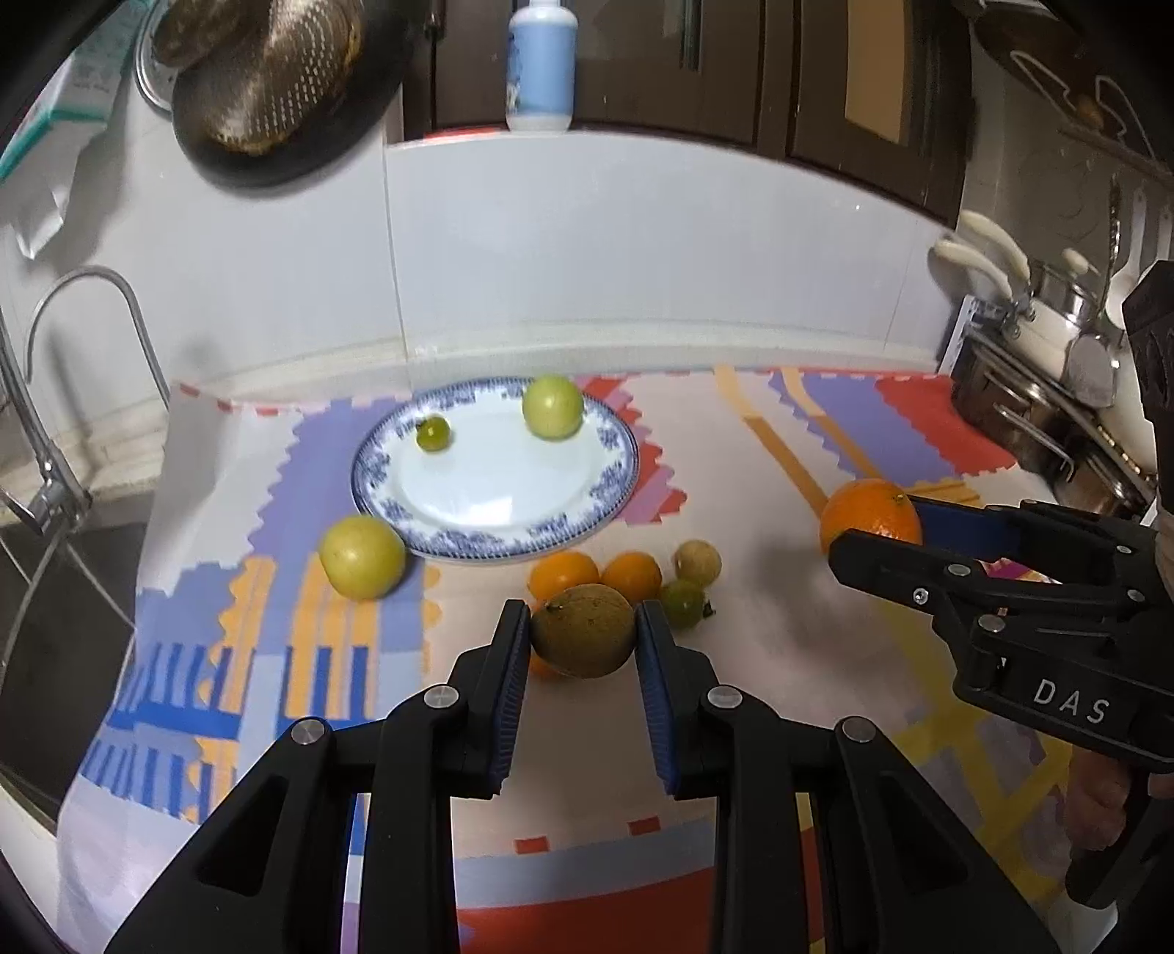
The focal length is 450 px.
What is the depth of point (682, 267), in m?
0.385
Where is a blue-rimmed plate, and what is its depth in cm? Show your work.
Location: (503, 494)
Edges: (352, 482), (639, 456)
Apparent size = sqrt((639 - 352)^2 + (482 - 456)^2) = 288 px
Real size ≈ 21.3 cm
Distance = focal length * real size / apparent size = 450 * 21.3 / 288 = 33.3 cm
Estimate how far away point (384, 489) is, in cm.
30.2
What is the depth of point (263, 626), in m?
0.220
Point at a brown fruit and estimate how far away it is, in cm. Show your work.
Location: (585, 630)
Edges: (532, 630), (634, 630)
Apparent size = 634 - 532 = 102 px
Real size ≈ 2.6 cm
Distance = focal length * real size / apparent size = 450 * 2.6 / 102 = 11.5 cm
